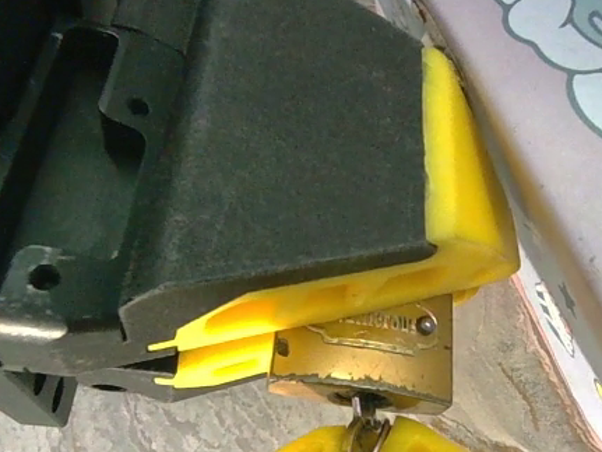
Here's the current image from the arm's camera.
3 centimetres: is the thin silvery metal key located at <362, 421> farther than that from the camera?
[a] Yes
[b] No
[a] Yes
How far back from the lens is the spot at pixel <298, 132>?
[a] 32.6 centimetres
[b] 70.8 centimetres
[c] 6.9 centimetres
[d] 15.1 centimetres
[c] 6.9 centimetres
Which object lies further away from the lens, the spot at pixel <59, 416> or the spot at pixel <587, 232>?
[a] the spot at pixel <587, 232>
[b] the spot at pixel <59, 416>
[b] the spot at pixel <59, 416>
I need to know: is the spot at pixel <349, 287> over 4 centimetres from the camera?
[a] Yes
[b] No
[a] Yes
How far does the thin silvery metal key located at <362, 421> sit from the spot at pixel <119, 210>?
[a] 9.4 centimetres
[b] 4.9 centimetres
[b] 4.9 centimetres
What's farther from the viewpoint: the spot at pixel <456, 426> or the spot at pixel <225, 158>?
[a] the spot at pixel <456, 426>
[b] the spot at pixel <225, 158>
[a] the spot at pixel <456, 426>
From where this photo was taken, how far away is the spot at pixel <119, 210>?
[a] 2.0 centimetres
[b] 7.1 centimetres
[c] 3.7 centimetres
[b] 7.1 centimetres
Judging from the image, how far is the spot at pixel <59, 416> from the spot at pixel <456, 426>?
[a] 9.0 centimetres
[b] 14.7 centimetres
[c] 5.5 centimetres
[a] 9.0 centimetres
